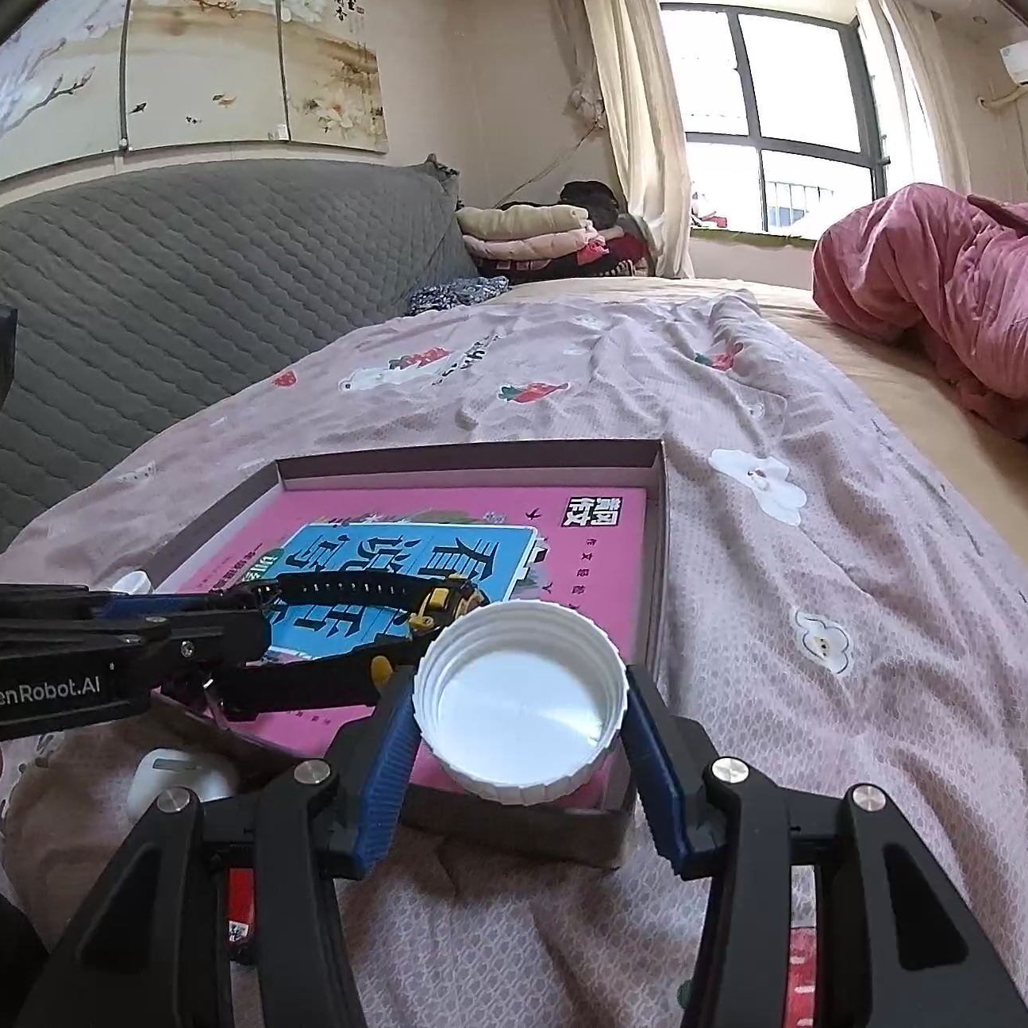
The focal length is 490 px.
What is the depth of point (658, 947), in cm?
9.5
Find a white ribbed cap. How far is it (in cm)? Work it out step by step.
Position in the image: (521, 703)
Opposite edges: (412, 697), (625, 706)
Size in pixels = sqrt((625 - 412)**2 + (706 - 697)**2) = 213 px
True size ~ 4.9 cm
Distance from the camera = focal length * true size / size in pixels = 490 * 4.9 / 213 = 11.3 cm
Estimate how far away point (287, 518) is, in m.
0.33
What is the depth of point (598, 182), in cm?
210.6
